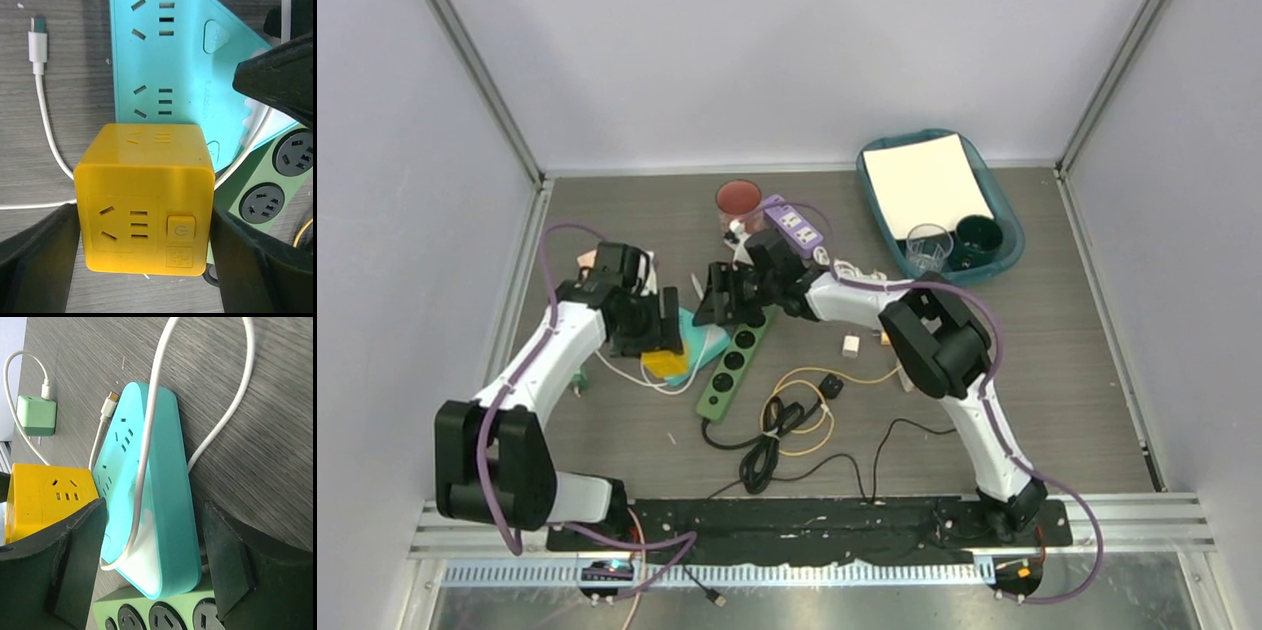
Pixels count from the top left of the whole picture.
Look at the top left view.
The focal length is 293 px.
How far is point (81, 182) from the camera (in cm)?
12.1
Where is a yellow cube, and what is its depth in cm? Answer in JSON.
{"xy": [144, 198], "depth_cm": 12.2}
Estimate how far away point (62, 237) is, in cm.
11.6
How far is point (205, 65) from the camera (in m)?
0.152
